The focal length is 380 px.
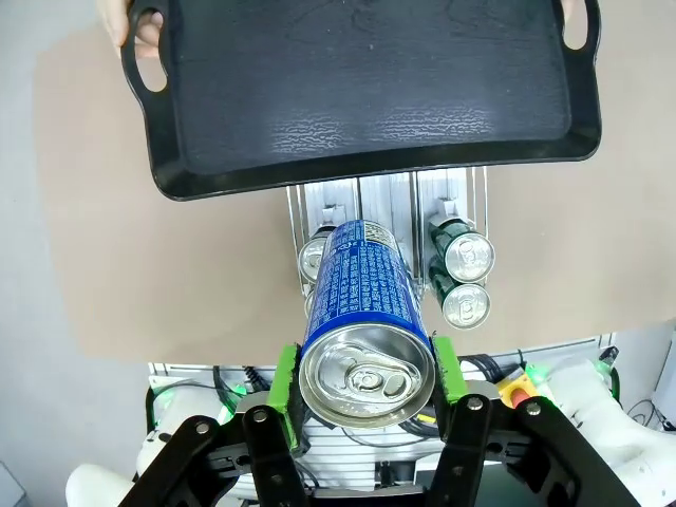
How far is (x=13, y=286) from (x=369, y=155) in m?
2.317

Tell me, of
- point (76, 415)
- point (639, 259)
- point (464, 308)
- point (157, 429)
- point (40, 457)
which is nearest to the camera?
point (464, 308)

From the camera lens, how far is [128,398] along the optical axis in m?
1.737

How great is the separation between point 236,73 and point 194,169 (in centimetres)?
9.3

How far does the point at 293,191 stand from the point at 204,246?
0.157 metres

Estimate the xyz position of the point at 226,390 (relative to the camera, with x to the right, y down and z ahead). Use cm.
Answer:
(-23.4, 27.8, 75.6)

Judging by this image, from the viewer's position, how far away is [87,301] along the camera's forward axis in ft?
1.932

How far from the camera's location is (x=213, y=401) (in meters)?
0.750

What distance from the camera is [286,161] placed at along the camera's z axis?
0.315 m

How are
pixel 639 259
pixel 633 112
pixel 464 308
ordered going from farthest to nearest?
pixel 639 259, pixel 633 112, pixel 464 308

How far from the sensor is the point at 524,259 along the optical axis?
0.504 metres

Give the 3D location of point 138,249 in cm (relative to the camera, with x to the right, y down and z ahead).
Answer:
(-31.3, -1.4, 55.1)

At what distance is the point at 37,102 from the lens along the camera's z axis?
1.625 ft

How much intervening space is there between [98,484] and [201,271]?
0.401 metres

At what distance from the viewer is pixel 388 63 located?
28.2cm

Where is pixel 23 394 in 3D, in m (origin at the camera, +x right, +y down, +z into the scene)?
(-2.158, 0.935, 1.873)

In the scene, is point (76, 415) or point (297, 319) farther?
point (76, 415)

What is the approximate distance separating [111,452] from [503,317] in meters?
2.431

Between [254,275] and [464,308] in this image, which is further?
[254,275]

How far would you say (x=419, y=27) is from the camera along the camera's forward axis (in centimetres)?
26.9

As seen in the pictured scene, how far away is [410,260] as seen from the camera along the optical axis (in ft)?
1.673

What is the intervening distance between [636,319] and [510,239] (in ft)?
1.004

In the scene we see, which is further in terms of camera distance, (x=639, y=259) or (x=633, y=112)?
(x=639, y=259)
